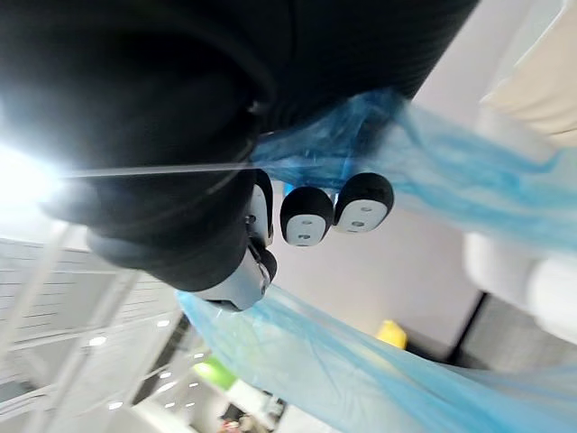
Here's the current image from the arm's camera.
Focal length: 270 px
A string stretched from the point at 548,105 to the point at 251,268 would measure 78 centimeters.
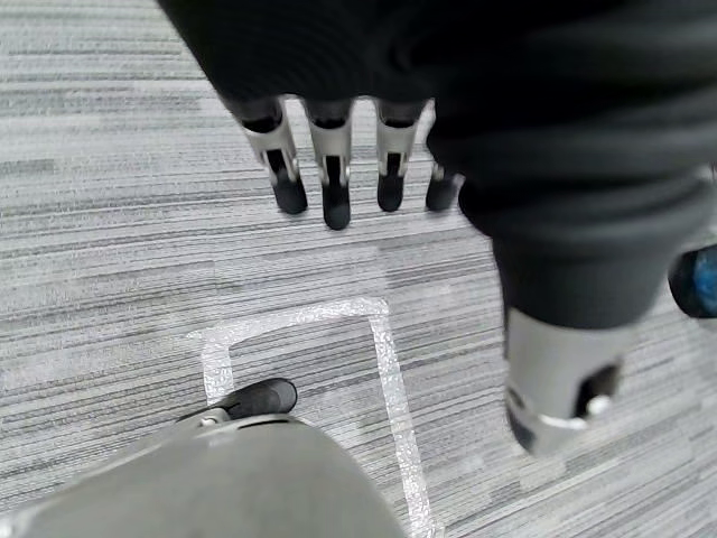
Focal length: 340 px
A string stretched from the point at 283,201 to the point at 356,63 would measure 11 centimeters.
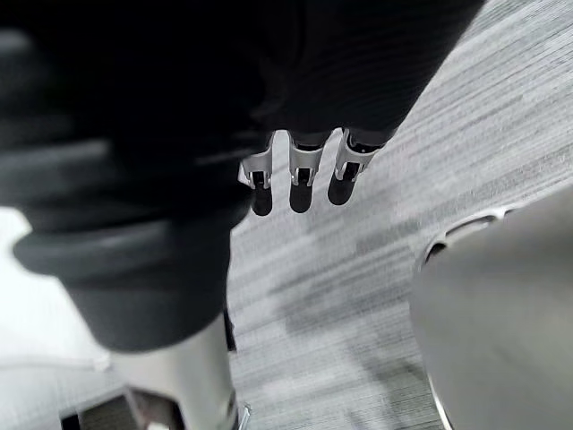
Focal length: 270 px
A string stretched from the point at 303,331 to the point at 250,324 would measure 13 centimeters.
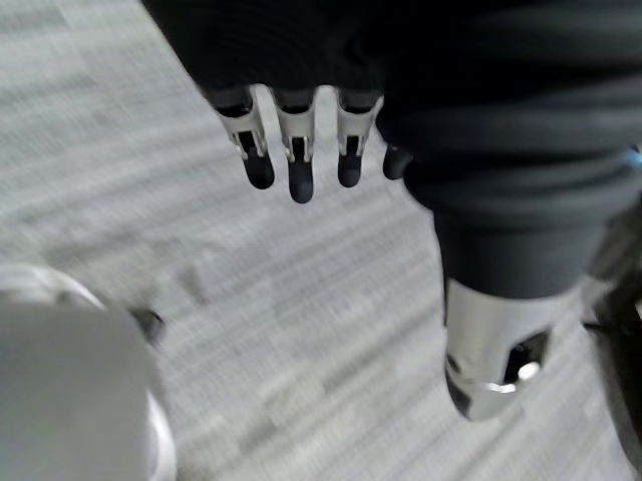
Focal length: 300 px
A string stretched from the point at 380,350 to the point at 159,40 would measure 74 centimeters.
